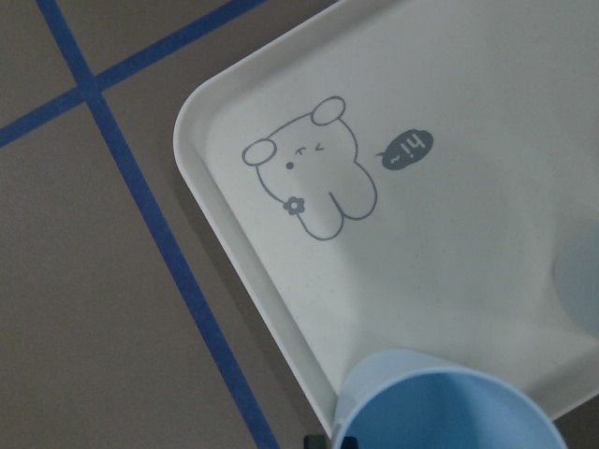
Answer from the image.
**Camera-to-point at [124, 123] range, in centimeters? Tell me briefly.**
About 24.8 cm.

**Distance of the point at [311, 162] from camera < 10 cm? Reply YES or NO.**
NO

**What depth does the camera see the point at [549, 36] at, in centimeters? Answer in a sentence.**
The camera is 24.4 cm from the point at [549, 36].

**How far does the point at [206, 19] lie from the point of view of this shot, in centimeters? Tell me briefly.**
About 25.4 cm.

